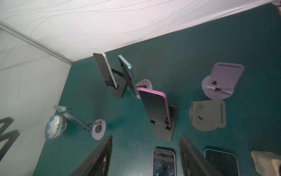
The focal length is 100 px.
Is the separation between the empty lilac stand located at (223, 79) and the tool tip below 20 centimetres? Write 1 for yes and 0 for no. 0
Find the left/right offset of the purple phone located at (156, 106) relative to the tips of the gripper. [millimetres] right by 31
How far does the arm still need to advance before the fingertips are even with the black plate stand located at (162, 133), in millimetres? 168
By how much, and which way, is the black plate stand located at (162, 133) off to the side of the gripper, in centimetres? right by 6.2
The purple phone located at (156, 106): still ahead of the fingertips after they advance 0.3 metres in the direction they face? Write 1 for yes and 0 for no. 0
